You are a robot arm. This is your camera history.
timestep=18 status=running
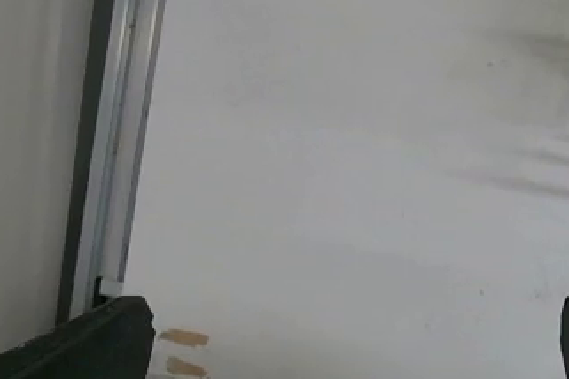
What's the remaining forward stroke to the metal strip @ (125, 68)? 10.5 inches
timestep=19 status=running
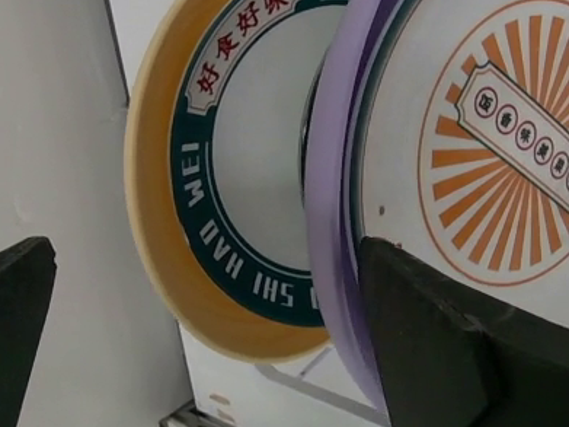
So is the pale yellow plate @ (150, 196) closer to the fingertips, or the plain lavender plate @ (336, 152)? the plain lavender plate
